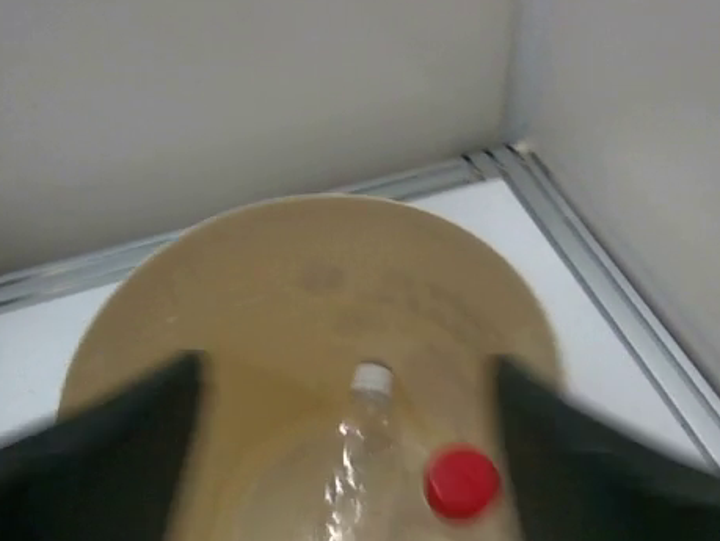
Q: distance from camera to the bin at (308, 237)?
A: 38 cm
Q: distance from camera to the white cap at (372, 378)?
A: 47 cm
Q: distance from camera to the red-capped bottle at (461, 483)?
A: 26 cm
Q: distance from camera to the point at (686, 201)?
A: 52 cm
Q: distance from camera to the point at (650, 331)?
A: 57 cm
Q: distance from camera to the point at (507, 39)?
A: 70 cm
